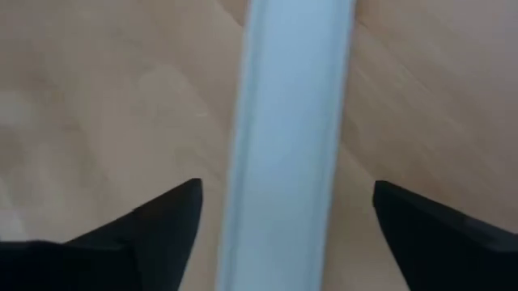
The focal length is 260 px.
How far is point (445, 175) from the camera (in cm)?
11.5
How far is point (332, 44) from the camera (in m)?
0.13
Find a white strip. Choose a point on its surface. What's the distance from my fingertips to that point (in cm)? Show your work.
Where the fingertips would meet: at (284, 191), depth ≈ 10.9 cm
White strip: at (294, 71), depth ≈ 13.9 cm
Ahead = object depth - fingertip depth = 13.9 - 10.9 = 3.0 cm
Right of the fingertips ≈ 0.8 cm
Down from the fingertips ≈ -5.8 cm
Distance = sqrt(ahead^2 + right^2 + down^2) = sqrt(3.0^2 + 0.8^2 + (-5.8)^2) = 6.6 cm
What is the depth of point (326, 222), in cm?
13.1
